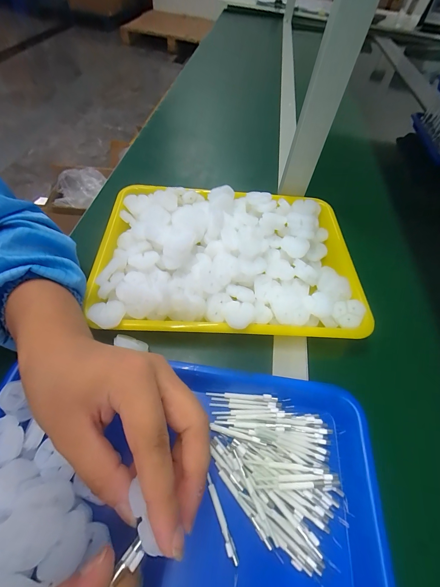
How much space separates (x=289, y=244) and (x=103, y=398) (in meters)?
0.294

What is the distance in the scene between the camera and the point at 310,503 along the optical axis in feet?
0.737

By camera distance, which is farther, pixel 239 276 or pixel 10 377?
pixel 239 276

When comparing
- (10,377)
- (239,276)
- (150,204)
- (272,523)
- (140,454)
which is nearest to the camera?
(140,454)

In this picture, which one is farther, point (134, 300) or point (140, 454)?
point (134, 300)

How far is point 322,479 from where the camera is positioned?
229mm

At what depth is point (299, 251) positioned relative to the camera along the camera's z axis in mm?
354

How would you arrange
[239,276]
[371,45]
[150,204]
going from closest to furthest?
1. [239,276]
2. [150,204]
3. [371,45]

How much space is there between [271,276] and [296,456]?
19.6 cm

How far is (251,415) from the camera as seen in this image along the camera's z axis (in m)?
0.260

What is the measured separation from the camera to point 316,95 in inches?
15.96

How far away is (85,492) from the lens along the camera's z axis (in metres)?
0.216

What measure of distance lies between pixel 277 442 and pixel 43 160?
1.588 metres

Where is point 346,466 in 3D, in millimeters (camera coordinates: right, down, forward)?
(116, 159, 248)

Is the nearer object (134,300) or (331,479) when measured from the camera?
(331,479)

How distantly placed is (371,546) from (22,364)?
307 millimetres

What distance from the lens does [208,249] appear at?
0.355 m

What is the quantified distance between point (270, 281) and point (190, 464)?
228 millimetres

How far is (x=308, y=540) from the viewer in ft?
0.678

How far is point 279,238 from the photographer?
38.3 centimetres

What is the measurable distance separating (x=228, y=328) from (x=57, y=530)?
204 millimetres

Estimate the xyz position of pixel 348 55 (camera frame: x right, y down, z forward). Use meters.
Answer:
(0.130, -0.241, 0.275)

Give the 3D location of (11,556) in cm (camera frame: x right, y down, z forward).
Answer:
(-13.4, 16.9, 17.4)
